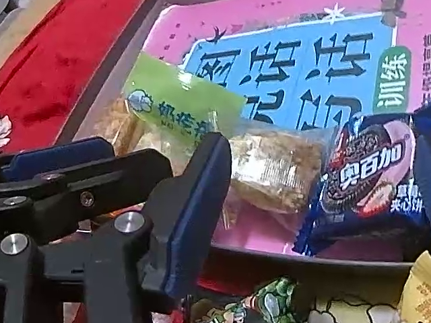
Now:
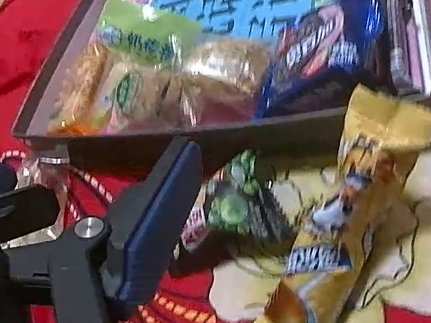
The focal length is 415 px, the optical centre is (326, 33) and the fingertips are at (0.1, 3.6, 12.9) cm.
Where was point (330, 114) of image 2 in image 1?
[388, 265]
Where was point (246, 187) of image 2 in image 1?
[280, 322]
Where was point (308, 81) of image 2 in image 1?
[364, 221]
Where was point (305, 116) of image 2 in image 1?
[357, 262]
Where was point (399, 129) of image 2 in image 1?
out of view
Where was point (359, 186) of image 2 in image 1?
out of view
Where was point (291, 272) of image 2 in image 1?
out of view
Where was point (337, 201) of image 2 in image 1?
out of view
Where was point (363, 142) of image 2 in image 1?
out of view
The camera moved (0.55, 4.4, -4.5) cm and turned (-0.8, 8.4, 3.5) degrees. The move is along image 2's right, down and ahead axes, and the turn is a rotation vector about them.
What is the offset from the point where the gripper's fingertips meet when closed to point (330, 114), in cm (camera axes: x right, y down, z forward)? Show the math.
Same point in image 1: (388, 265)
Lens distortion: too large to triangulate
Estimated depth ≈ 17.6 cm
Right of the camera = (x - centre x) * depth / focal length = (330 - 326) * 17.6 / 415 = 0.2 cm
Down from the camera = (y - centre y) * depth / focal length = (114 - 33) * 17.6 / 415 = 3.4 cm
Offset = (right, down, depth) - fingertips = (0.2, 3.4, 17.6) - (0.1, 3.6, 12.9) = (0.1, -0.2, 4.7) cm
Between the fingers? no
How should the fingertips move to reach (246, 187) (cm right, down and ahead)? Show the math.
Same point in image 1: (280, 322)
Lens distortion: too large to triangulate
Estimated depth ≈ 17.7 cm
Right of the camera ≈ -3.6 cm
Down from the camera ≈ 7.0 cm
Offset = (right, down, depth) - fingertips = (-3.6, 7.0, 17.7) - (0.1, 3.6, 12.9) = (-3.7, 3.4, 4.8) cm
Between the fingers? no
